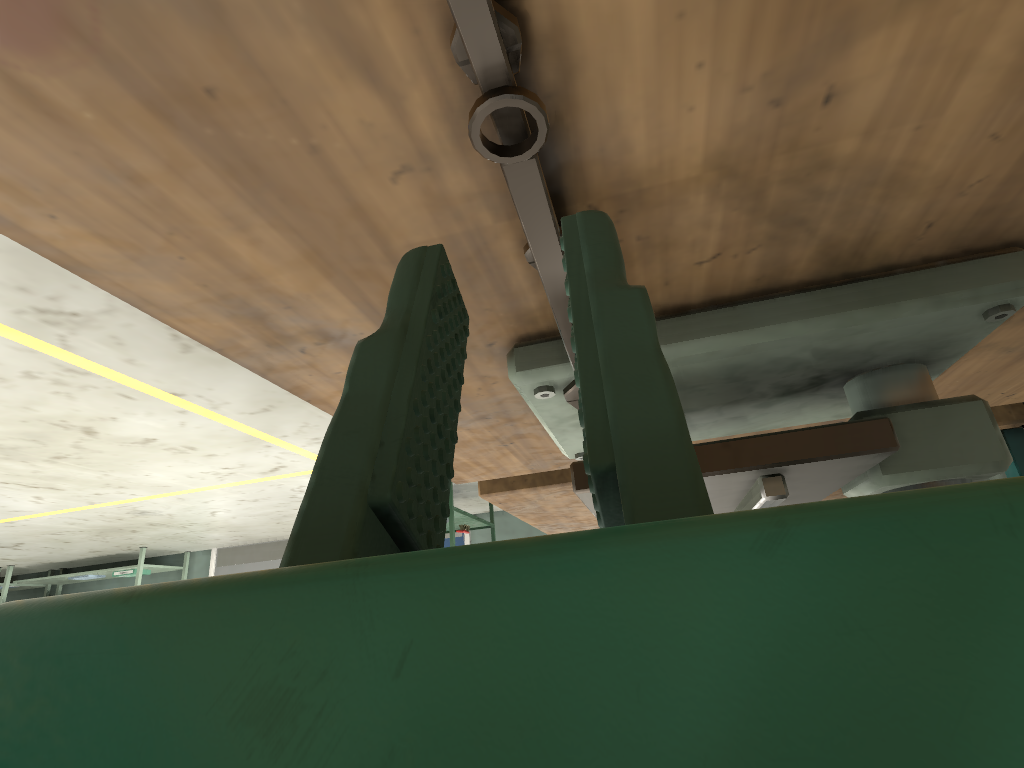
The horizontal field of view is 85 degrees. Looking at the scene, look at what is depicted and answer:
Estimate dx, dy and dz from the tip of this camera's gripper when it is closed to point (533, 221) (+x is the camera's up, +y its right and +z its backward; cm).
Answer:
(2.9, 0.8, -8.2)

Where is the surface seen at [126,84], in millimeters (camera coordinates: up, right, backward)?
(94, -121, -177)

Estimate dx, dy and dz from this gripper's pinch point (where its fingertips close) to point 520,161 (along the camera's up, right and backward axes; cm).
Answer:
(4.2, 0.3, -5.4)

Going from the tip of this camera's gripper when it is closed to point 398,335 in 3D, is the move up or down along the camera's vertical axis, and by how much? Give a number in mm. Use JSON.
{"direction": "down", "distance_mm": 27}

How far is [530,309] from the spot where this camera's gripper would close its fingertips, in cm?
18.8

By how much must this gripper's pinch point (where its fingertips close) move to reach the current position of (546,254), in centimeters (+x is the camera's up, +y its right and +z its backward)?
(2.0, 1.5, -10.0)

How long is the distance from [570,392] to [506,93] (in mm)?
210

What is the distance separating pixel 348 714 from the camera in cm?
4.3

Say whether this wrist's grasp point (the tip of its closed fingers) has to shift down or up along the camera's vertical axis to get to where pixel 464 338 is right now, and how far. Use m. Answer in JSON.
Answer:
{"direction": "down", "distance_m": 0.025}

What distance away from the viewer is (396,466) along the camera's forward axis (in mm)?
79

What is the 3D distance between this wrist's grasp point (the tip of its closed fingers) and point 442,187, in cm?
10.4

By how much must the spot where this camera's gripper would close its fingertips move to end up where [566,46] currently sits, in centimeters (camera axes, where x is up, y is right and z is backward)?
(7.1, 1.7, -3.6)

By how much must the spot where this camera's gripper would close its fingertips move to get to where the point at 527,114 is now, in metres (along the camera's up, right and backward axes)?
(0.060, 0.005, -0.059)

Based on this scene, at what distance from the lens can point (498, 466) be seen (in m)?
0.669

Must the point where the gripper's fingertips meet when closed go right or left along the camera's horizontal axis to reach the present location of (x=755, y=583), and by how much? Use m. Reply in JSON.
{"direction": "right", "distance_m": 0.018}

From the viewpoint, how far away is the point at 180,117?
7.46 inches

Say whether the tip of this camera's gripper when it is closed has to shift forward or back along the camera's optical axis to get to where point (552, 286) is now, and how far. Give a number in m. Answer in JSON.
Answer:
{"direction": "forward", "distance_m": 0.120}

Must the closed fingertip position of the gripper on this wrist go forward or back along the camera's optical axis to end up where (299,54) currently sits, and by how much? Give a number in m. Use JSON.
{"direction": "forward", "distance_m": 0.031}
